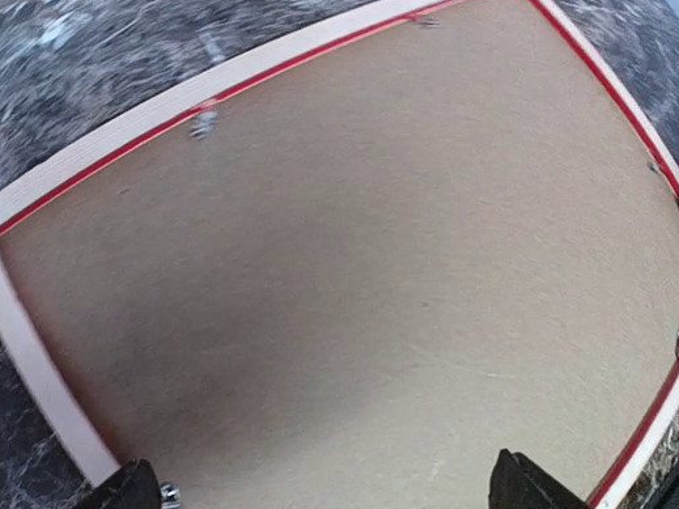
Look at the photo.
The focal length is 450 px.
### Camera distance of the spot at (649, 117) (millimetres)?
335 millimetres

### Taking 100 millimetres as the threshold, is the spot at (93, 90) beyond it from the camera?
yes

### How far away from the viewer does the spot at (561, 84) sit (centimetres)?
30.3 centimetres

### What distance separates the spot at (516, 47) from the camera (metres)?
0.299 metres

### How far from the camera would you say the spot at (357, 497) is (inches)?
7.5 inches

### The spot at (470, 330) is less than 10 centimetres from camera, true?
no

